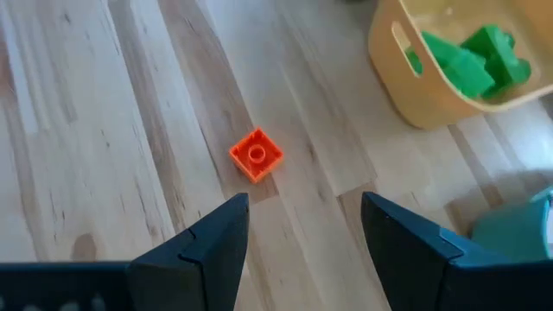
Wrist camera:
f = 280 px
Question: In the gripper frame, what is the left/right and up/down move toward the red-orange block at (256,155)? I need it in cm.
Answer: left by 3.1 / down by 2.2

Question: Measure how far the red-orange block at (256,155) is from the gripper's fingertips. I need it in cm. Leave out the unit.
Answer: 12.1

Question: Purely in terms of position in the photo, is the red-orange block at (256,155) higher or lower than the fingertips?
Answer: higher

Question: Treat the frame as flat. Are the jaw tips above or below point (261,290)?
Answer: above

